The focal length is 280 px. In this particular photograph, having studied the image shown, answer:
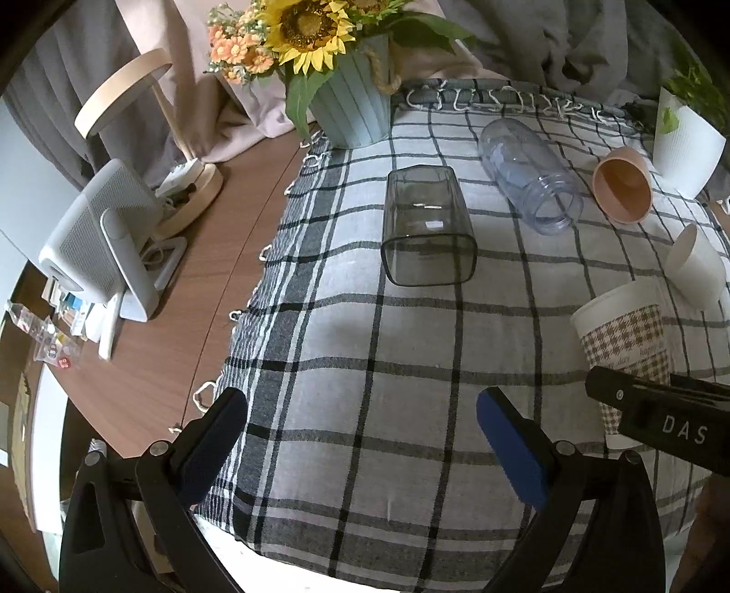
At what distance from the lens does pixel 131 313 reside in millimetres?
296

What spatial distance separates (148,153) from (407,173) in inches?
26.89

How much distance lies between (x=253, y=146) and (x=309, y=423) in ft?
1.777

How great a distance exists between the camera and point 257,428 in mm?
188

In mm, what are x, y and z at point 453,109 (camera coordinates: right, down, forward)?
(151, -328, 356)

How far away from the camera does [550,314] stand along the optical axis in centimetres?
17.5

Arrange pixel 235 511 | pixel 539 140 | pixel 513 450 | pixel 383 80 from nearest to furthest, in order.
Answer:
pixel 513 450, pixel 235 511, pixel 539 140, pixel 383 80

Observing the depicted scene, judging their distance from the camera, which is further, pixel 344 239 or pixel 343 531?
pixel 344 239

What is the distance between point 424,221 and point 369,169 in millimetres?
179

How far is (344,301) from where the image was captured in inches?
8.82

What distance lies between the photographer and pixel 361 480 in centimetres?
15.5

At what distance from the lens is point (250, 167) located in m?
0.419

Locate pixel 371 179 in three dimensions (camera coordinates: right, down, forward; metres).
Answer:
(0.011, -0.148, 0.296)

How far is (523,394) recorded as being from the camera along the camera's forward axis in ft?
0.510

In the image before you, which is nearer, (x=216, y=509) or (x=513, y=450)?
(x=513, y=450)

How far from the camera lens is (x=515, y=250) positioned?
207mm

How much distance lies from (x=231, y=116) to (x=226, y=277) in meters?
0.433

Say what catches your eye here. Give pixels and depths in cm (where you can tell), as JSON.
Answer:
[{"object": "clear round jar", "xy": [529, 178]}, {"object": "cloth", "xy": [365, 365], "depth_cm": 19.4}, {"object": "pink cup", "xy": [623, 189]}, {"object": "sunflower pot", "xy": [351, 101], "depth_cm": 27.5}, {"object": "white paper cup", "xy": [696, 269]}, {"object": "fan", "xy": [96, 247]}]
